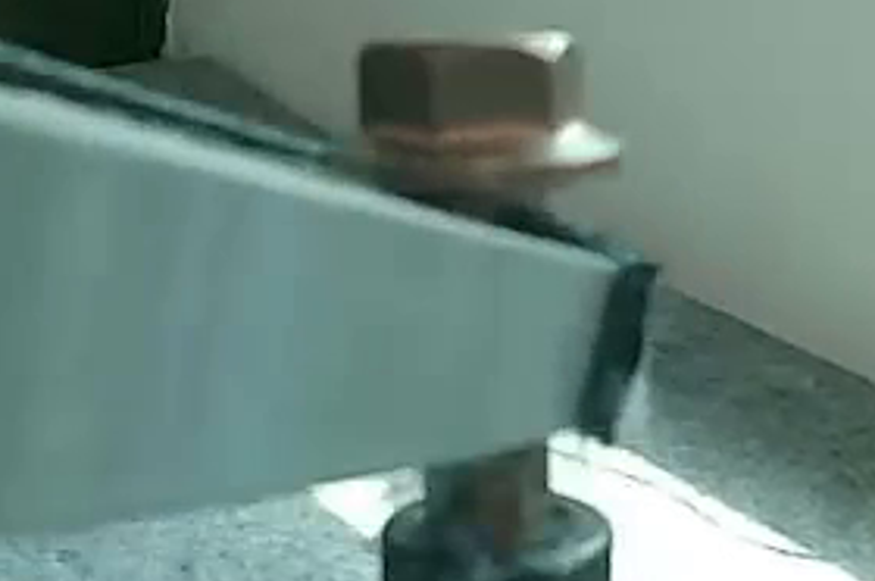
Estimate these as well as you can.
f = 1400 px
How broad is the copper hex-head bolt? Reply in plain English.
Around 1.1 centimetres across.

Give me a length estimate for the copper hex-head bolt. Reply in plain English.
It comes to about 1.6 centimetres.

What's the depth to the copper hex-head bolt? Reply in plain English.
Around 10.2 centimetres.

